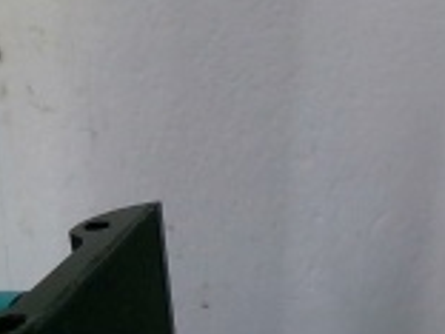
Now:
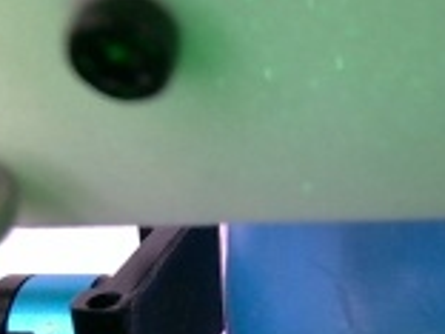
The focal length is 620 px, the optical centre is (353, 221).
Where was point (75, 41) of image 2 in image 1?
moved
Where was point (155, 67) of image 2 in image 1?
moved
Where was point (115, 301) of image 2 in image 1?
on the gripper
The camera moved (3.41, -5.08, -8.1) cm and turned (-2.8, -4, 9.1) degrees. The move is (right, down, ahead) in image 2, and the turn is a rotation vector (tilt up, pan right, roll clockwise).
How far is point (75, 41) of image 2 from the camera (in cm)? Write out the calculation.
Match in image 1: it moved, so can't triangulate
Estimated depth ≈ 4.7 cm
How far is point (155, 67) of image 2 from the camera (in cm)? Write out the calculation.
Match in image 1: it moved, so can't triangulate
Estimated depth ≈ 4.8 cm
